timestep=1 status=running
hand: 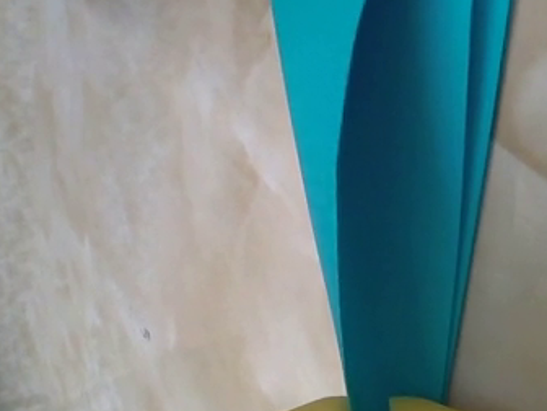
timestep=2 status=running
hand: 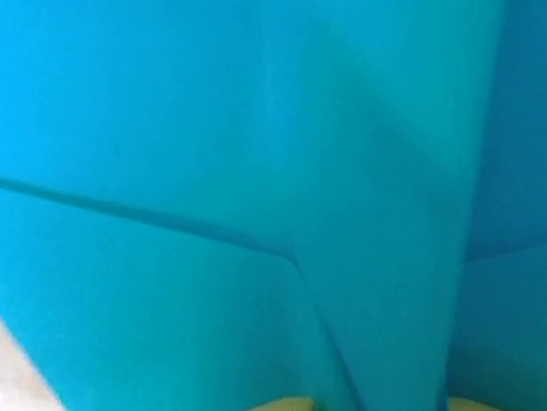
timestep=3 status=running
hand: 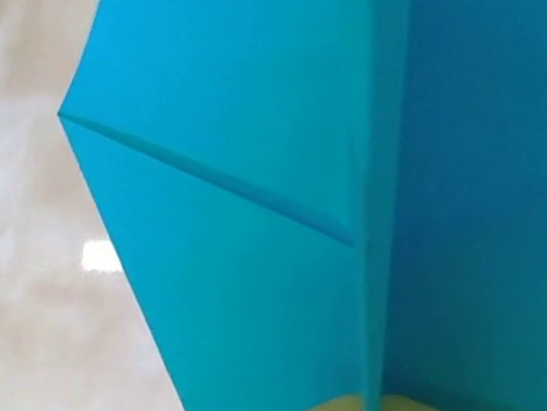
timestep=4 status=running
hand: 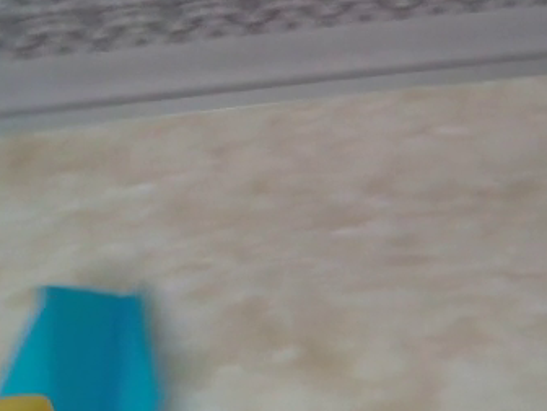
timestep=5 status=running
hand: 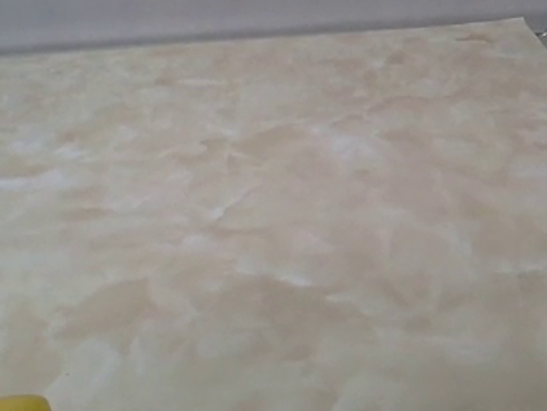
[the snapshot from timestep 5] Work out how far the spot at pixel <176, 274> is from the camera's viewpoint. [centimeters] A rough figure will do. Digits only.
27
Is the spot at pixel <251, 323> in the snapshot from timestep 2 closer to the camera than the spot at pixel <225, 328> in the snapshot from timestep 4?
Yes.
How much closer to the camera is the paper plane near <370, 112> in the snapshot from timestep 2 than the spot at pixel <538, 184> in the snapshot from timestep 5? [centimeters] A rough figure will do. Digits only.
21
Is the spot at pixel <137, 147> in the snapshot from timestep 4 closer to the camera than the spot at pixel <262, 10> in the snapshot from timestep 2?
No.
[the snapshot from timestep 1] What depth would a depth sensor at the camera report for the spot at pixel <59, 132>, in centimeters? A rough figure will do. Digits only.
22
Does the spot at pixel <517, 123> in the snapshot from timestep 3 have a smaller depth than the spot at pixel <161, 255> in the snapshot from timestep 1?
Yes.
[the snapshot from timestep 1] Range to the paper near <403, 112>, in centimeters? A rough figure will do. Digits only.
8
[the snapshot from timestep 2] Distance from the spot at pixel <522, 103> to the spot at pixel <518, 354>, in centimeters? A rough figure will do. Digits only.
4
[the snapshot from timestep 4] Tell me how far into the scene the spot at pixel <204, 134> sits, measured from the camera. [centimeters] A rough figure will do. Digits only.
50
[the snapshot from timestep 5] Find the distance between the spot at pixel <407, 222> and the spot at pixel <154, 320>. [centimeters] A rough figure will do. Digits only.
12
